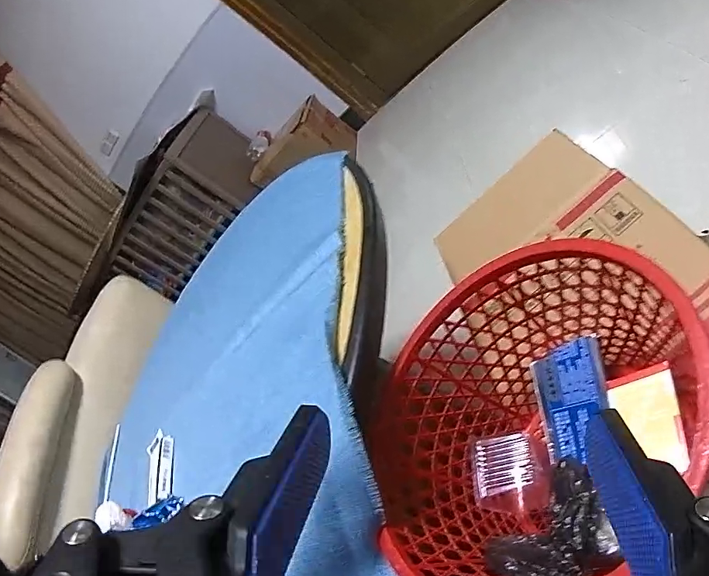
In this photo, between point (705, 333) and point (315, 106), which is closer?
point (705, 333)

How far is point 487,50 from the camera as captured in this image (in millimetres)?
2009

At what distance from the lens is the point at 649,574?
0.226ft

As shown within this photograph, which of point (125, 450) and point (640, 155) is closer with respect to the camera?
point (125, 450)

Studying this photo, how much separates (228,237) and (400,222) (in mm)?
952

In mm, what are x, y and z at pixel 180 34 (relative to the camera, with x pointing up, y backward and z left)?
(1419, -2333, 1075)

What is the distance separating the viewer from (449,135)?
183.6 cm

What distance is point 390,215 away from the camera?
1.854m

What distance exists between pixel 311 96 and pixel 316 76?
0.123 m

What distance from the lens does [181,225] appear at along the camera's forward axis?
2.412 metres

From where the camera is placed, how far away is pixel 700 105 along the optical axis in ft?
2.912

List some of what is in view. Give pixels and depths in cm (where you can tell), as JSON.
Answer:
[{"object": "yellow pack", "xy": [645, 405], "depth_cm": 26.3}, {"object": "clear wrapper", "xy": [507, 469]}, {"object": "black bag", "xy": [552, 546], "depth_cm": 21.9}, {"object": "blue carton", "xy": [567, 383], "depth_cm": 31.3}, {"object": "red basket", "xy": [544, 422]}]

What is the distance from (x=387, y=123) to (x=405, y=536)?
8.003ft

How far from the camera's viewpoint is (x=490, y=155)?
1521 mm

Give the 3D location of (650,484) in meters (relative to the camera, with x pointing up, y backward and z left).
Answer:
(-0.043, -0.081, -0.061)

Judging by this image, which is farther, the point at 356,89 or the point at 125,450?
the point at 356,89

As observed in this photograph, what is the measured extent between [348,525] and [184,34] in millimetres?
2792

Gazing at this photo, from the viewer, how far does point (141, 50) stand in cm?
238.3
